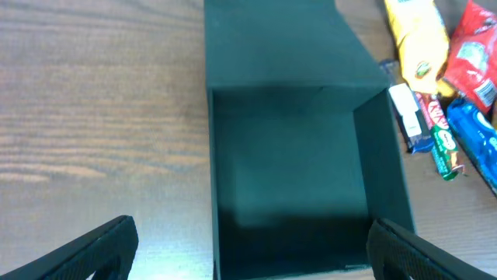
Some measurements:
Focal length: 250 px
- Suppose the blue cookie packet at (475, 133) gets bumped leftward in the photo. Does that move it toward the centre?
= yes
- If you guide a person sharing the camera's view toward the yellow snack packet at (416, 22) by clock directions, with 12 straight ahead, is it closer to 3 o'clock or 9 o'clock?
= 3 o'clock
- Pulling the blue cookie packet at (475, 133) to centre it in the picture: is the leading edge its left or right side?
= left
